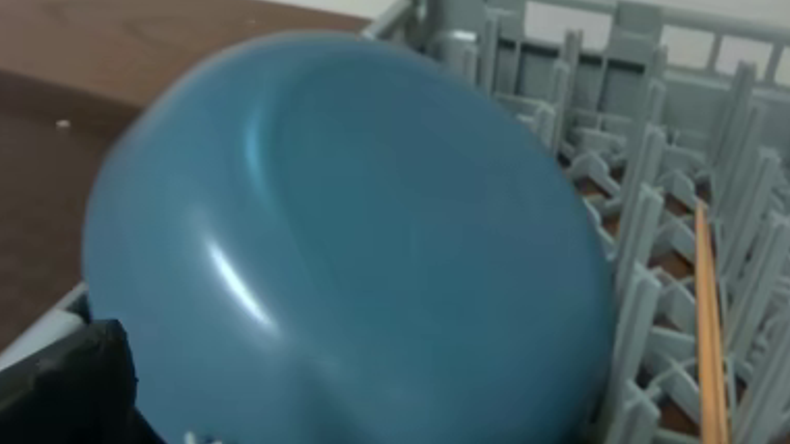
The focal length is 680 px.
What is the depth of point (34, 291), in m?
0.313
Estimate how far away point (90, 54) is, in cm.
53.1
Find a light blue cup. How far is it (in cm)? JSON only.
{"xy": [347, 270], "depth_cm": 19.0}
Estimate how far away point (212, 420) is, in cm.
17.2
